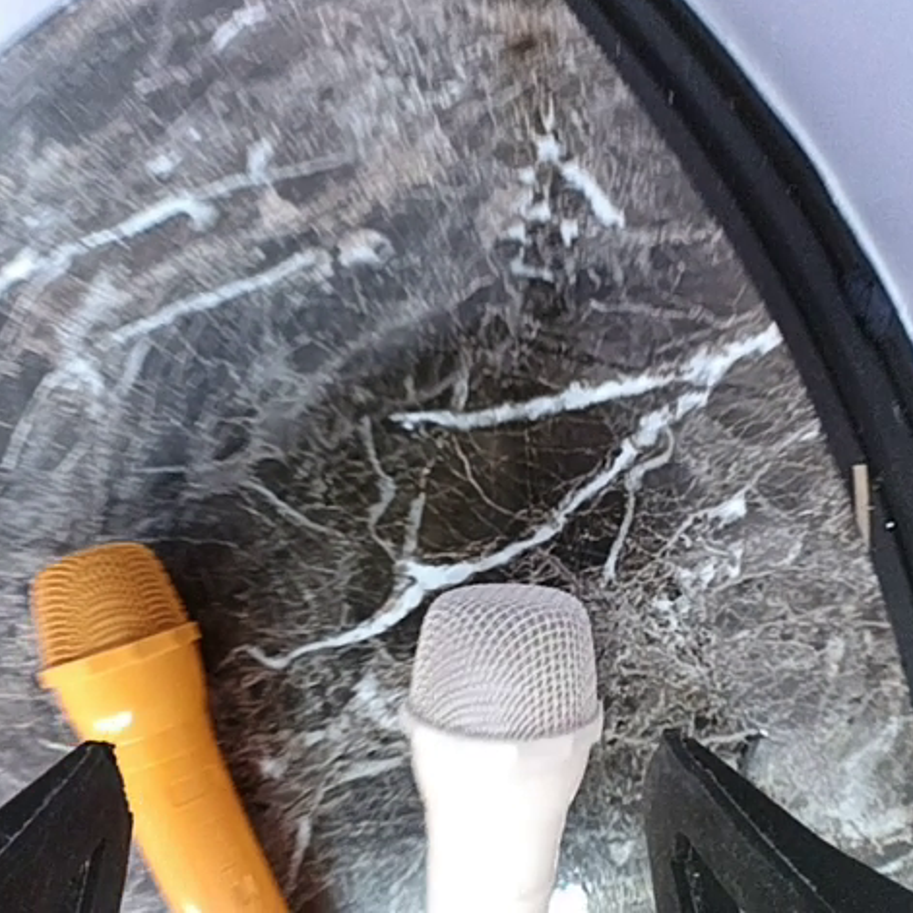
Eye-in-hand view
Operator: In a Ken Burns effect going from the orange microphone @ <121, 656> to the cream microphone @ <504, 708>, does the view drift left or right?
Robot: Right.
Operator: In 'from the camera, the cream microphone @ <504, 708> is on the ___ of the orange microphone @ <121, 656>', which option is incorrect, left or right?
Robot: Left.
